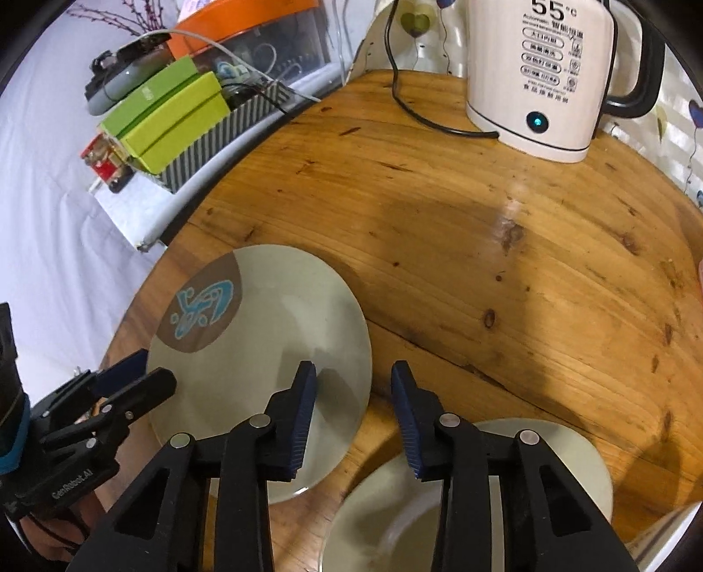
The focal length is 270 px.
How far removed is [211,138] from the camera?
0.881 feet

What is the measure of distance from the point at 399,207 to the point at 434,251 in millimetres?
43

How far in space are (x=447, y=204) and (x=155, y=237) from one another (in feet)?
1.064

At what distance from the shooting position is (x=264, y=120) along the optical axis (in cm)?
31.7

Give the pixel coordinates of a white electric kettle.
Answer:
(541, 75)

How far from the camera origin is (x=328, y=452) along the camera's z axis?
10.6 cm

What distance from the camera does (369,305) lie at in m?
0.151

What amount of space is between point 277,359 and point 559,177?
0.851 feet

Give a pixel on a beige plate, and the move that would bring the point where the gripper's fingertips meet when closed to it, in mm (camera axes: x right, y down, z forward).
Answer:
[273,335], offset (-45, -16, 17)

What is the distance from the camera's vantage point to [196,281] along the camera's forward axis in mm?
163

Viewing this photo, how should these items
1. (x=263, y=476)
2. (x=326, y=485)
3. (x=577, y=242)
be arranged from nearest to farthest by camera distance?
(x=263, y=476) → (x=326, y=485) → (x=577, y=242)

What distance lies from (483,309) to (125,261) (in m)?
1.134

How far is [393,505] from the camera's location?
0.092 meters

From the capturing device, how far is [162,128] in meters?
0.231

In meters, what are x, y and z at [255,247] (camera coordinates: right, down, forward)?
(-0.061, -0.032, 0.162)

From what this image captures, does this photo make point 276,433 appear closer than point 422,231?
Yes

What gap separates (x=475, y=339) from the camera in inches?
5.13

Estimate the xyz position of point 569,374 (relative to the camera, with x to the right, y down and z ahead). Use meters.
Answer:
(0.120, 0.042, 0.108)

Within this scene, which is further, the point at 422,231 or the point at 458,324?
the point at 422,231
